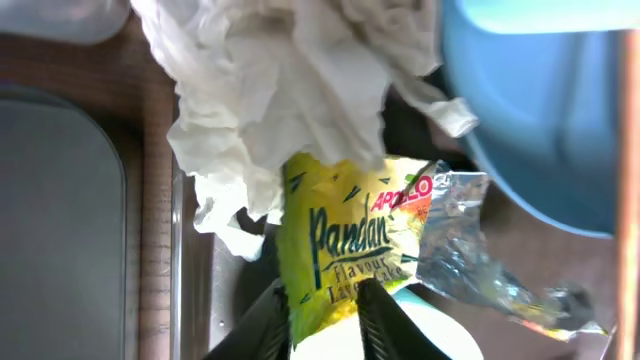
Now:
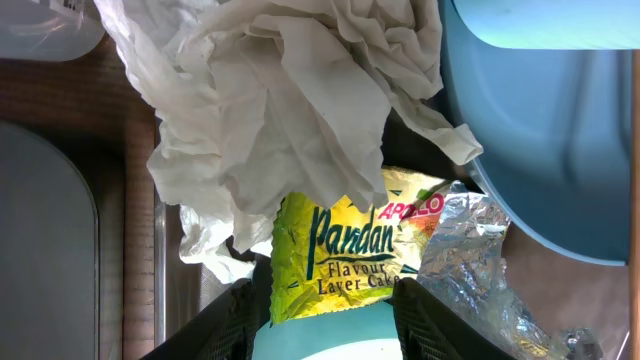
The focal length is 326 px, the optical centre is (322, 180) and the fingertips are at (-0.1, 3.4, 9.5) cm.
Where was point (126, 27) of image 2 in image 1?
[152, 5]
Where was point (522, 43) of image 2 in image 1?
[519, 26]
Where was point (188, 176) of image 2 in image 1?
[204, 148]
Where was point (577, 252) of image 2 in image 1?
[565, 223]
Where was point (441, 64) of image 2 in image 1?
[438, 43]
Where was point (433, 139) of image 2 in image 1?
[430, 112]
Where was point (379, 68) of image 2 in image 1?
[380, 46]
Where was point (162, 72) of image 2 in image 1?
[184, 47]
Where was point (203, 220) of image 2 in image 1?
[216, 191]
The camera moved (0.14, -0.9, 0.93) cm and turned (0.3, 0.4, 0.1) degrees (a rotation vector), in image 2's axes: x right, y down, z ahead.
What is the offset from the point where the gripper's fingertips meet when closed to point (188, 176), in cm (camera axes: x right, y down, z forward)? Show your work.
In image 1: (204, 148)
Lens distortion: small
With the camera's turn undone = (204, 148) rotated by (-0.3, -0.4, -0.1) degrees = (201, 150)
Parallax in y = 150 - 176 = -26 px
Pixels from centre = 150 - 180 = -30 px
Depth = (focal length * move down - pixels from centre * move ahead) / parallax = (326 * (-0.9) - (-30) * 0.93) / (-26) = (-293.4 - (-27.9)) / (-26) = -265.5 / (-26) = 10.2 cm
Right of the camera = (x - centre x) * depth / focal length = (188 - 322) * 10.2 / 326 = -4.2 cm
Down from the camera = (y - centre y) * depth / focal length = (176 - 180) * 10.2 / 326 = -0.1 cm
Offset = (right, down, depth) - fingertips = (-4.2, -0.1, 10.2) - (-0.1, 3.4, 9.5) = (-4.1, -3.5, 0.7) cm
Would closing now pinch that exact spot? no
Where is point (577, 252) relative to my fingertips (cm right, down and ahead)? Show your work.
In image 1: (565, 223)
Lens distortion: small
With the camera's turn undone = (565, 223) rotated by (-0.3, -0.4, -0.1) degrees = (562, 224)
Parallax in y = 224 - 252 = -28 px
Pixels from centre = 224 - 180 = 44 px
Depth = (focal length * move down - pixels from centre * move ahead) / parallax = (326 * (-0.9) - 44 * 0.93) / (-28) = (-293.4 - 40.92) / (-28) = -334.32 / (-28) = 11.9 cm
Right of the camera = (x - centre x) * depth / focal length = (577 - 322) * 11.9 / 326 = 9.3 cm
Down from the camera = (y - centre y) * depth / focal length = (252 - 180) * 11.9 / 326 = 2.6 cm
Offset = (right, down, depth) - fingertips = (9.3, 2.6, 11.9) - (-0.1, 3.4, 9.5) = (9.4, -0.8, 2.4) cm
Would closing now pinch that exact spot? no
